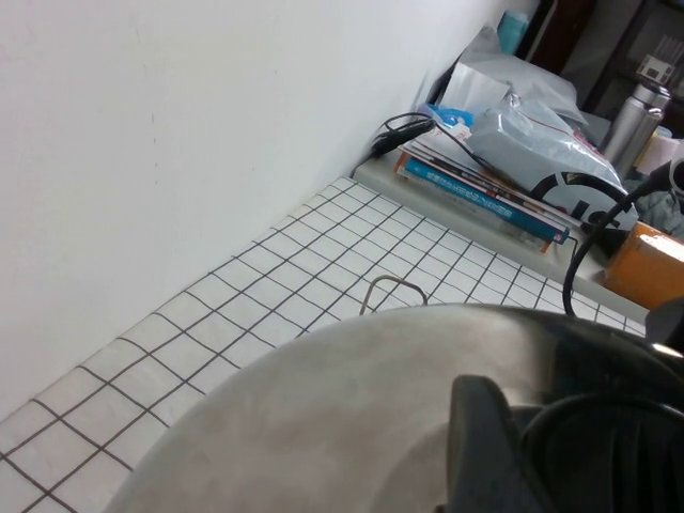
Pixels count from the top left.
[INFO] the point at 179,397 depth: 21in
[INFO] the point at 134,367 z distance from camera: 21in
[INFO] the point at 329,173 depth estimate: 37in
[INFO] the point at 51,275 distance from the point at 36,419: 5in
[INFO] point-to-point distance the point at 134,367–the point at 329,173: 19in
